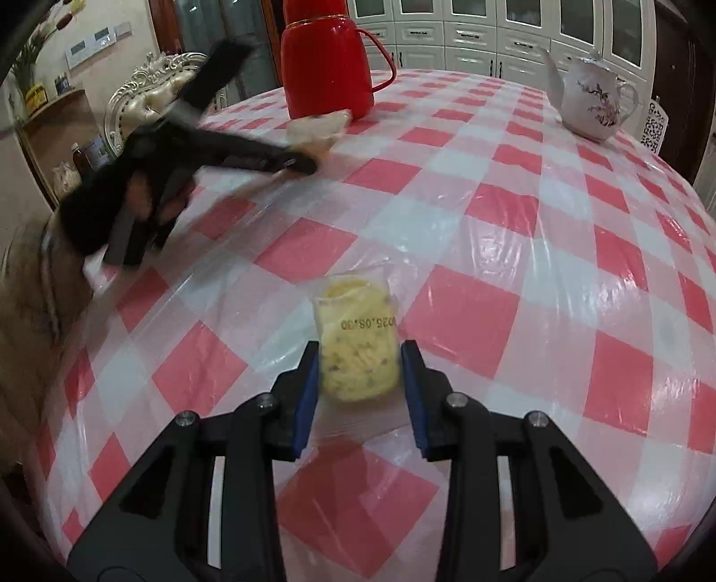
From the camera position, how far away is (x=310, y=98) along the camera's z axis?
0.32m

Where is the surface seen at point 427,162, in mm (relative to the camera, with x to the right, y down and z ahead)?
(63, -113, 244)

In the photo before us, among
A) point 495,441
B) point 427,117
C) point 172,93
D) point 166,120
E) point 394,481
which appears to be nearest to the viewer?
point 495,441

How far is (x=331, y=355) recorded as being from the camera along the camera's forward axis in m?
0.11

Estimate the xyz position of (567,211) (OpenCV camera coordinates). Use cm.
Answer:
(17.4, -5.7, 18.0)

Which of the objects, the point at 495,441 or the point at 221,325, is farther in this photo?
the point at 221,325

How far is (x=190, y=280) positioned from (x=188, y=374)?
0.264ft

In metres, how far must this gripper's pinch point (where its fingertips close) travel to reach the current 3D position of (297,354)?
0.04

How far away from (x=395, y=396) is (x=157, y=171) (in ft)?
0.64

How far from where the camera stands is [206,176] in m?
0.30

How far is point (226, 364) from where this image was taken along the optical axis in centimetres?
13.5

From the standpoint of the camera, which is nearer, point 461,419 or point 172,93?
point 461,419

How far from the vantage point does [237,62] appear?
130mm

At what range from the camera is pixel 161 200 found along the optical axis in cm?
16.0

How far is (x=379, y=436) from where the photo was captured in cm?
10.5

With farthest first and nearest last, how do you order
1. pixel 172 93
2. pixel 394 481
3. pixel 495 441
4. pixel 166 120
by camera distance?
pixel 172 93
pixel 166 120
pixel 394 481
pixel 495 441

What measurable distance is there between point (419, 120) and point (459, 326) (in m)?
0.32

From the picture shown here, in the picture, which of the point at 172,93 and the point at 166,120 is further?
the point at 172,93

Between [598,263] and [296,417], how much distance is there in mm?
209

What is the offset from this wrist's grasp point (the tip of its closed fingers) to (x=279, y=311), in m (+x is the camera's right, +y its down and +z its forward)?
(-0.049, -0.018, 0.025)

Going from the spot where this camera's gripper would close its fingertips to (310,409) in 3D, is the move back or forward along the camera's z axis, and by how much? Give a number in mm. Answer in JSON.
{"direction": "back", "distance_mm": 42}

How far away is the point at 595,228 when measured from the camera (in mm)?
165

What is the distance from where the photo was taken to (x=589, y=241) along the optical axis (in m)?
0.16

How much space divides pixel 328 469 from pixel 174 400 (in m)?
0.10

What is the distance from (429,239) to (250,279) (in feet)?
0.40

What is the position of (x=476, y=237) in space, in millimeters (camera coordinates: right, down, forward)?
(77, -28, 172)

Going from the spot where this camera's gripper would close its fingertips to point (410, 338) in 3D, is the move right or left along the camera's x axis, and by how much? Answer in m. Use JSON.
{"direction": "right", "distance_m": 0.023}
